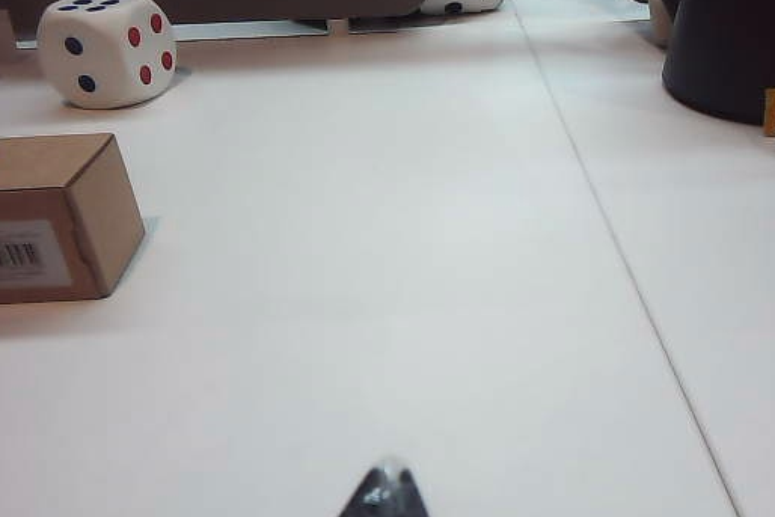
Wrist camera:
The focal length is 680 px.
[INFO] Euclidean distance to the box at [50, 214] from fingertips: 309 mm
